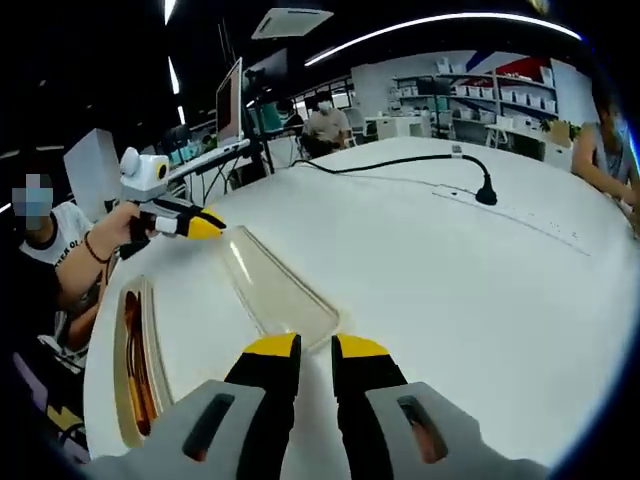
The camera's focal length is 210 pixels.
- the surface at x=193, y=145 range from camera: 11 feet
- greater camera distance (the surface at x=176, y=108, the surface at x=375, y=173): the surface at x=176, y=108
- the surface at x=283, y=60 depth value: 4 feet
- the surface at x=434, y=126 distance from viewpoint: 10 feet
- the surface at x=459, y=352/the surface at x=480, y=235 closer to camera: the surface at x=459, y=352
